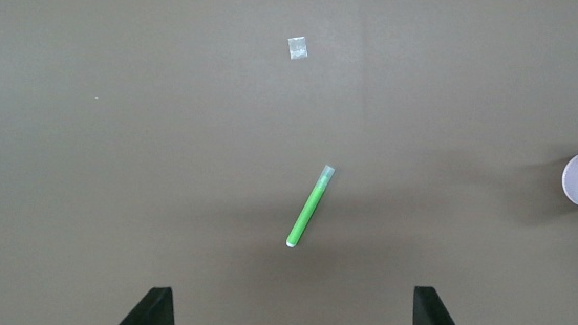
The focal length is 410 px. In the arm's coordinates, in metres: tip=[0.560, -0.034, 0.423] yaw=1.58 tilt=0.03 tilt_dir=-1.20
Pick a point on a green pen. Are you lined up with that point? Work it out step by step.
Green pen: pixel (303, 218)
Where the gripper would land: (320, 156)
Gap right in the picture ~ -0.027 m
Gap up in the picture ~ -0.089 m
Picture right, in the arm's axes = (cos(yaw), sin(yaw)) = (cos(1.58), sin(1.58)) = (-0.009, 1.000)
Picture up, in the arm's axes = (-sin(yaw), cos(yaw)) = (-1.000, -0.009)
Move = gap right * picture right + gap up * picture up = -0.027 * (-0.009, 1.000) + (-0.089) * (-1.000, -0.009) = (0.089, -0.026) m
Target = tip + move = (0.560, -0.034) + (0.089, -0.026) = (0.649, -0.060) m
Distance to move = sqrt(0.089**2 + (-0.026)**2) = 0.093 m
Lined up (within 0.02 m)? 0.093 >= 0.02, so no
